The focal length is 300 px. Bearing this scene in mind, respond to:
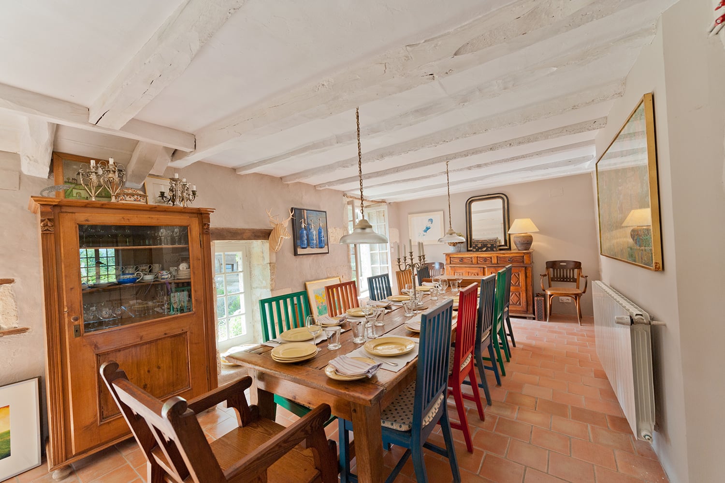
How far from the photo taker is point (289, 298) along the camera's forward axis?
260cm

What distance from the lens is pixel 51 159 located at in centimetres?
228

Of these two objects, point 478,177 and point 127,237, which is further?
point 478,177

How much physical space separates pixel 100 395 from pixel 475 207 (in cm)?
548

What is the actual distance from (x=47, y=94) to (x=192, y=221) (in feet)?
3.60

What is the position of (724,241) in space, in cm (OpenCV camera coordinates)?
(137, 0, 114)

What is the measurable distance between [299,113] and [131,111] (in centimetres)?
98

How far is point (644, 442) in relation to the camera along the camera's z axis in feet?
6.36

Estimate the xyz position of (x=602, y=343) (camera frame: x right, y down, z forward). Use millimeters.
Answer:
(2005, 853, 2527)

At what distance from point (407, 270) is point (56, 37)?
362 centimetres

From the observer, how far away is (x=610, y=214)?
95.5 inches

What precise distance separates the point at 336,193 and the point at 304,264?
1357 millimetres

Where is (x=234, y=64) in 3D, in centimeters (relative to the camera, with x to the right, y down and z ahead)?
(-67, -92, 158)

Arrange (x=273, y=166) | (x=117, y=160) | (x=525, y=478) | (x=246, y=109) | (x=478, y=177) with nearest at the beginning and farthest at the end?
(x=525, y=478), (x=246, y=109), (x=117, y=160), (x=273, y=166), (x=478, y=177)

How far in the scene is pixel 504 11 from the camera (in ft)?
4.23

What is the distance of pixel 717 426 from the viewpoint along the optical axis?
121 centimetres

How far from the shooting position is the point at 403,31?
1.42 m

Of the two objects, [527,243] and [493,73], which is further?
[527,243]

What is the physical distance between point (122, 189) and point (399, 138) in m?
2.36

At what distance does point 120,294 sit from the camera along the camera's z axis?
227 centimetres

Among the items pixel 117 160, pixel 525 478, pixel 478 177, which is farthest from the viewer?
pixel 478 177

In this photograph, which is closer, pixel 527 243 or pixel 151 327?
pixel 151 327

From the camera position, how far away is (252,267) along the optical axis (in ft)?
13.0
